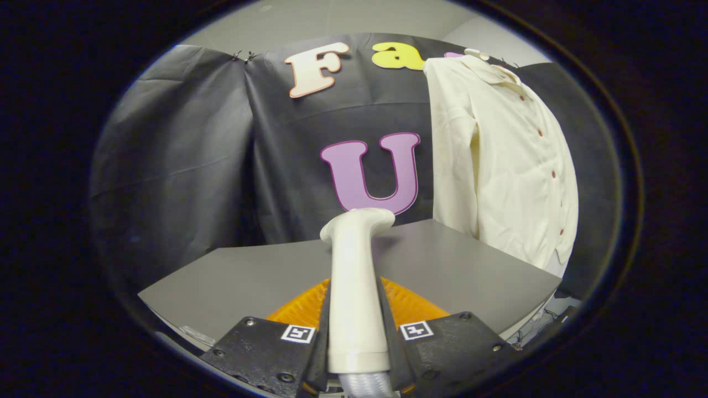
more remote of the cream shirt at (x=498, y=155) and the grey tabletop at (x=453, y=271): cream shirt
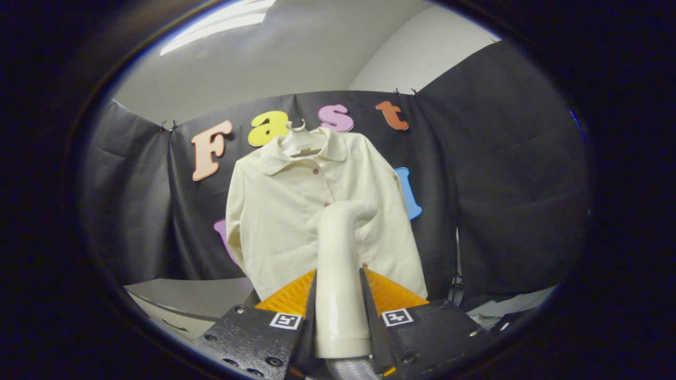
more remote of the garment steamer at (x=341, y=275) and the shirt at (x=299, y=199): shirt
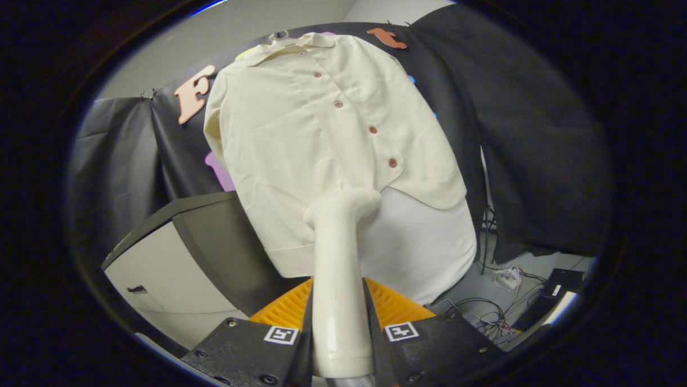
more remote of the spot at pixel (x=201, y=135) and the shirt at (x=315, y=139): spot at pixel (x=201, y=135)
